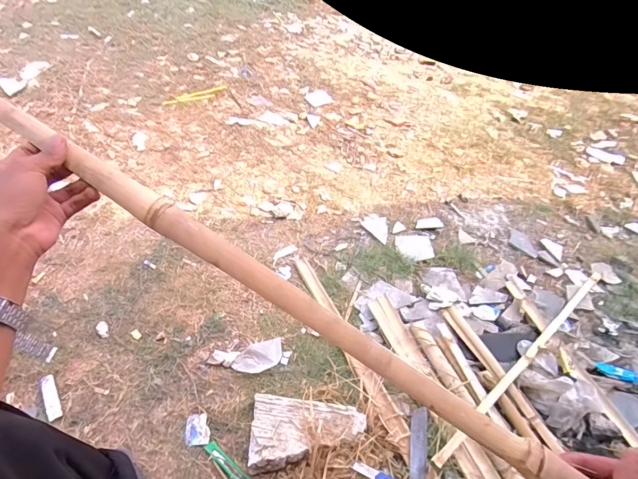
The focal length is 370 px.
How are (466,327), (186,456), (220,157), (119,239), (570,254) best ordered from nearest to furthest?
(186,456) → (466,327) → (119,239) → (570,254) → (220,157)

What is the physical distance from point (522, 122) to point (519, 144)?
0.192 m

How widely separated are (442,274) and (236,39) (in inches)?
70.92

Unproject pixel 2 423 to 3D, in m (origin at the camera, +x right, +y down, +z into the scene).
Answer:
(-0.261, 0.151, 0.269)

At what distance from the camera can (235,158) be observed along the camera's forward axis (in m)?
1.441

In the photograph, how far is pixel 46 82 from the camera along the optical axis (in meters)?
1.593

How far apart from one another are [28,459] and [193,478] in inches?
18.19

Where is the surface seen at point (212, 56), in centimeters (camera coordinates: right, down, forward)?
(-56.7, -95.5, 198.2)

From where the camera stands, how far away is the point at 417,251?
3.733 ft

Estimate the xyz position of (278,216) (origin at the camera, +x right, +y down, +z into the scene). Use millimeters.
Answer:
(-139, -74, 1237)

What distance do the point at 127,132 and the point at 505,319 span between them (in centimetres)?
150.2

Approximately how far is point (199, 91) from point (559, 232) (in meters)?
1.571

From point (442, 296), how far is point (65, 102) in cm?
168.5

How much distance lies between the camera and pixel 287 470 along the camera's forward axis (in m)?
0.668

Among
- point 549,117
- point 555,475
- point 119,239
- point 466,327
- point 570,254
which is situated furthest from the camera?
point 549,117

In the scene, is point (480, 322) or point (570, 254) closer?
point (480, 322)

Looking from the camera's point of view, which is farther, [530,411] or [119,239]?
[119,239]

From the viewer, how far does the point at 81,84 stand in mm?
1618

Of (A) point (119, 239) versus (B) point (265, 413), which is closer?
(B) point (265, 413)

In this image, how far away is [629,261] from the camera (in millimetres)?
1205

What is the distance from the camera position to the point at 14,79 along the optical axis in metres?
1.557

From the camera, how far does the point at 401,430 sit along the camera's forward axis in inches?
29.29

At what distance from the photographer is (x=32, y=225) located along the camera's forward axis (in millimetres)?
294
